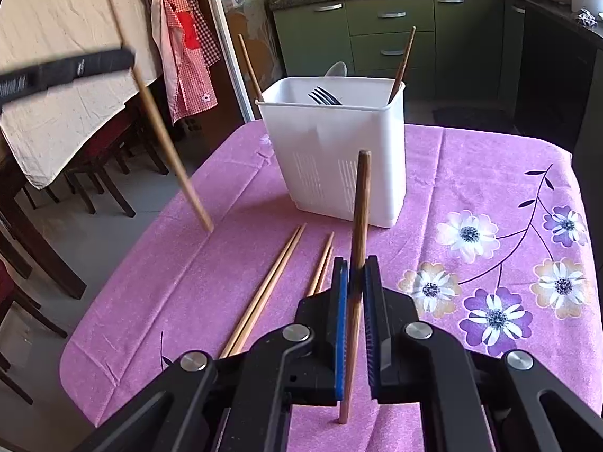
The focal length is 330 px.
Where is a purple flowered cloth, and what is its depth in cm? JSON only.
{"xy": [483, 258], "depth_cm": 31.9}
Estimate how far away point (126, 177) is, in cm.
189.7
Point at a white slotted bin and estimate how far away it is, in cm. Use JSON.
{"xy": [318, 141], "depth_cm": 31.3}
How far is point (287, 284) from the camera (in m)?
0.331
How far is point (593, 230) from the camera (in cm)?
87.6
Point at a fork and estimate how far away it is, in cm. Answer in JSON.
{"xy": [321, 96], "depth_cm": 31.4}
